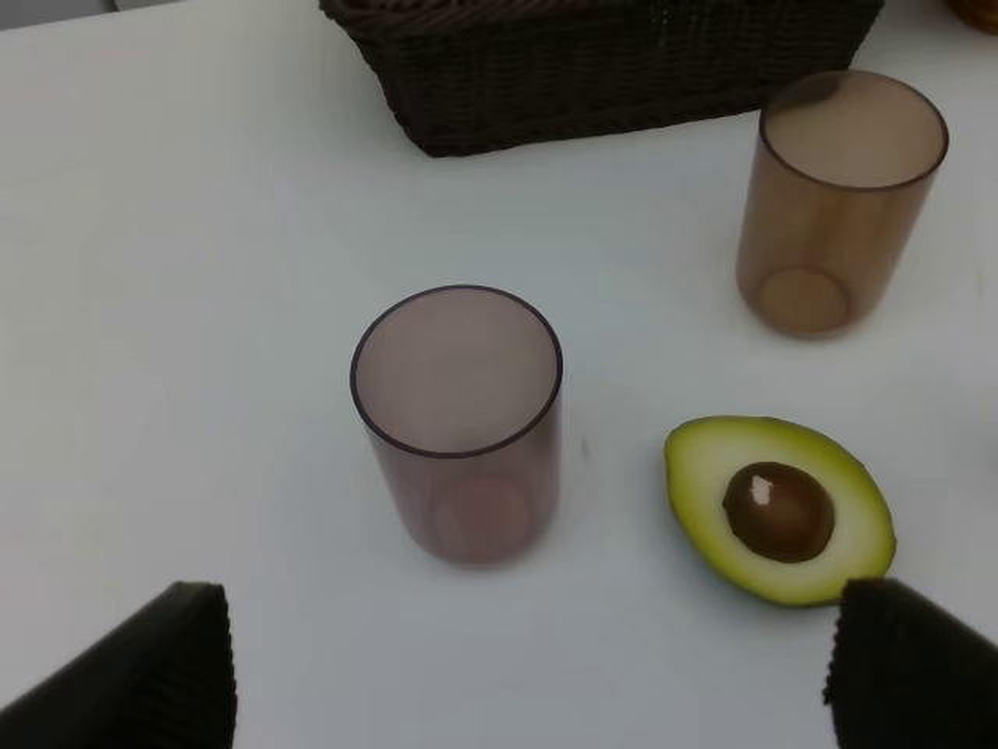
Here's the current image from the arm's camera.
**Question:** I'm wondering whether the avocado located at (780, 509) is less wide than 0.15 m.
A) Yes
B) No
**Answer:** A) Yes

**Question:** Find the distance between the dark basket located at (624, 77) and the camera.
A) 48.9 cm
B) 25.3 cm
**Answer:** A) 48.9 cm

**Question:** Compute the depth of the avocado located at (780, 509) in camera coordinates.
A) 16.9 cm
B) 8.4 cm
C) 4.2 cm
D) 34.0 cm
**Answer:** D) 34.0 cm

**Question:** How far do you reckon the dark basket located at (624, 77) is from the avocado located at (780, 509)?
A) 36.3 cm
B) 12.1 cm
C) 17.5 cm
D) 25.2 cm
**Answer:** D) 25.2 cm

